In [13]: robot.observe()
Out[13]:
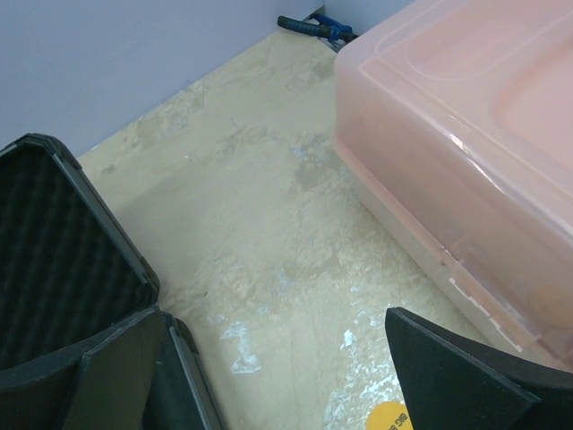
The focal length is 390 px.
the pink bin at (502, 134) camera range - 23.0 centimetres
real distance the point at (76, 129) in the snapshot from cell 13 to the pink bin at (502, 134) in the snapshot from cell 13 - 61.8 centimetres
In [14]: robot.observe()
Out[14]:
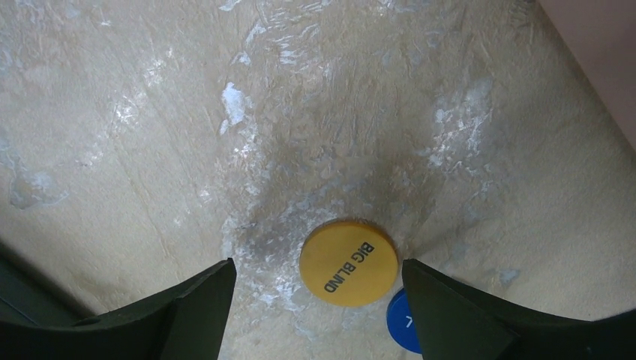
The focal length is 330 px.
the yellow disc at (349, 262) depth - 15.6 centimetres
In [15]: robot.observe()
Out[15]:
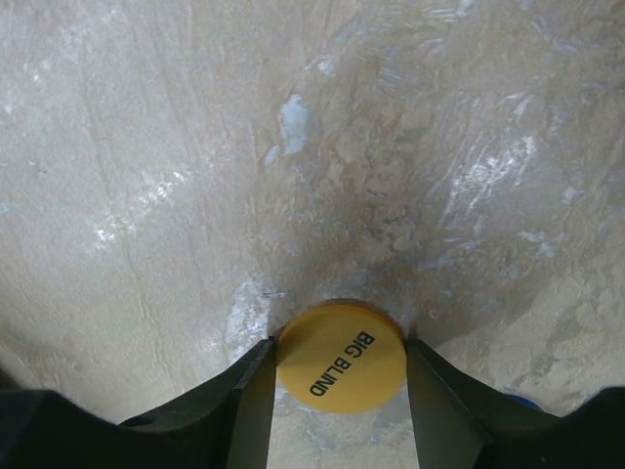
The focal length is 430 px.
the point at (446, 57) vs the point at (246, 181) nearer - the point at (446, 57)
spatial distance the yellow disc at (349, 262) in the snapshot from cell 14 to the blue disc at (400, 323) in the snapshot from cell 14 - 4.6 centimetres
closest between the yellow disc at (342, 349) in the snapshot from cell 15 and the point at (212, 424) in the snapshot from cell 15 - the point at (212, 424) in the snapshot from cell 15
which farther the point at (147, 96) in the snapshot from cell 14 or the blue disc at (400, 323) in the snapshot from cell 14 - the blue disc at (400, 323) in the snapshot from cell 14
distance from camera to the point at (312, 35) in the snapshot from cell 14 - 12.3 centimetres
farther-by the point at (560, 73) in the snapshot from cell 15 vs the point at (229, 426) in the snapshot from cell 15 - 2.9 centimetres
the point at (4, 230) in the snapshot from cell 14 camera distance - 16.9 centimetres
